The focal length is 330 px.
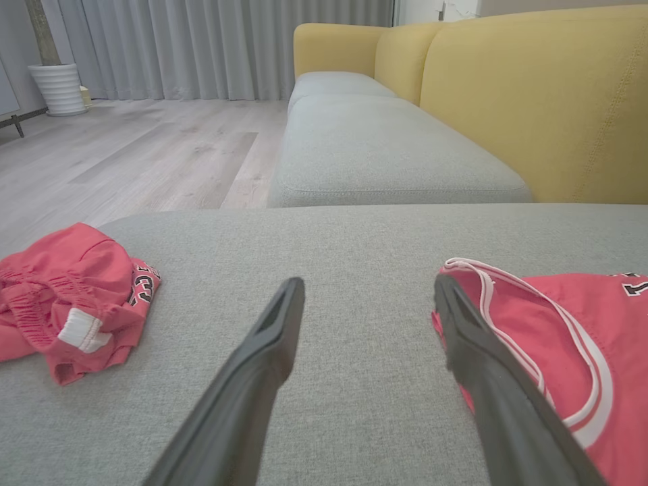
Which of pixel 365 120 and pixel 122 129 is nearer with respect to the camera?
pixel 365 120

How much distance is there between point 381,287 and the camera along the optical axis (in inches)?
11.88

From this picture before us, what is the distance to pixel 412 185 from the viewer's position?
63.8 cm

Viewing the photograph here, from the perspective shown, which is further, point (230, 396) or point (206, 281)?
point (206, 281)

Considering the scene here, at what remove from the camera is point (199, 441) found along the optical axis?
58 mm

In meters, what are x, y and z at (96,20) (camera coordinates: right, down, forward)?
(-2.075, -2.035, 3.244)

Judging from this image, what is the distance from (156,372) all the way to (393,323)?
177mm

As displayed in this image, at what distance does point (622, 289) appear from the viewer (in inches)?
9.06

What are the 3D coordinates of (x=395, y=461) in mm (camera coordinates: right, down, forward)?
(41, 127, 181)

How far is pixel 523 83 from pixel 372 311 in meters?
0.793

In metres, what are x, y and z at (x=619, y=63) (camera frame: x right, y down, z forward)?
(0.515, -0.320, 0.511)

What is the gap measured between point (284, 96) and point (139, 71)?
1.402 meters

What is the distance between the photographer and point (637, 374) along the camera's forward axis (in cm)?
17.7

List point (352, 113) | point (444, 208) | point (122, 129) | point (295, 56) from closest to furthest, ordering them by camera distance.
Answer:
point (444, 208)
point (352, 113)
point (122, 129)
point (295, 56)

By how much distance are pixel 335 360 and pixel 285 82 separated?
3.750 meters

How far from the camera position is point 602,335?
0.665 ft

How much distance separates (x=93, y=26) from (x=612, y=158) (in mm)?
4215

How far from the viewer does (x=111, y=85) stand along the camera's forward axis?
11.543 feet

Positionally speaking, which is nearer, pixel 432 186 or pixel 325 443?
pixel 325 443

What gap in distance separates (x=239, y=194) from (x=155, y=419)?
51.88 inches

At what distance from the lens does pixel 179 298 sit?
30.7cm

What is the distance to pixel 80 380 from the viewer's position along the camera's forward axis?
0.789 ft

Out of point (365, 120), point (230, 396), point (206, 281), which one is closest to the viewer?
point (230, 396)
